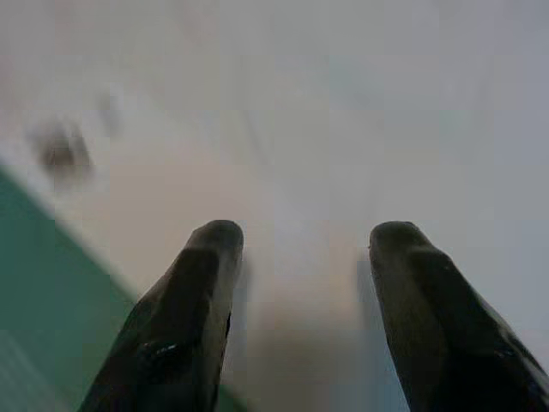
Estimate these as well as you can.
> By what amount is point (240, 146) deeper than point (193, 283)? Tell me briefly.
By about 10.4 cm.
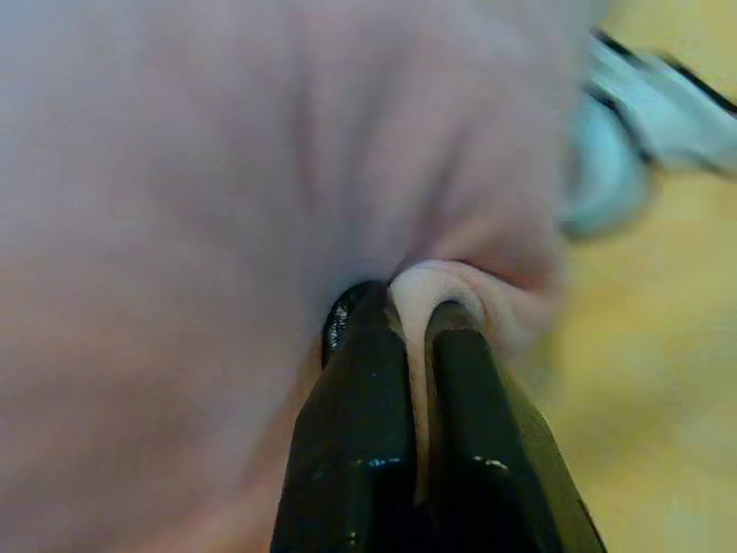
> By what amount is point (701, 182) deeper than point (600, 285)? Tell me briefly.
By about 2.4 cm.
